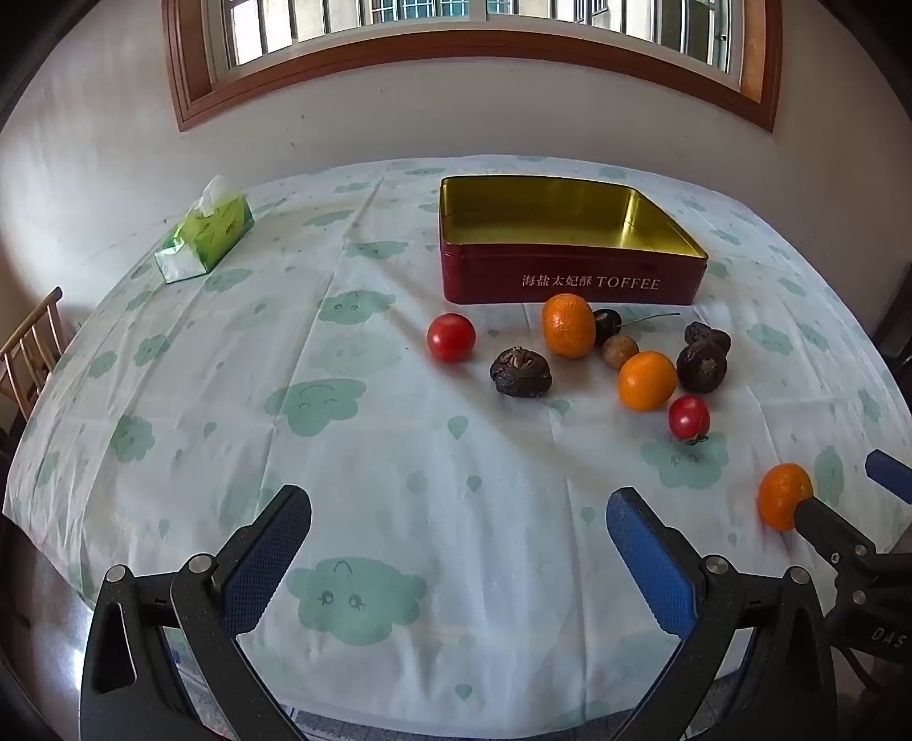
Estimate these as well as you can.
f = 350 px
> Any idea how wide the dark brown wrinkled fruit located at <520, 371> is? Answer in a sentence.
My estimate is 0.035 metres.
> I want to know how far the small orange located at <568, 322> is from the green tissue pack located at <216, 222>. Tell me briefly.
approx 0.444 metres
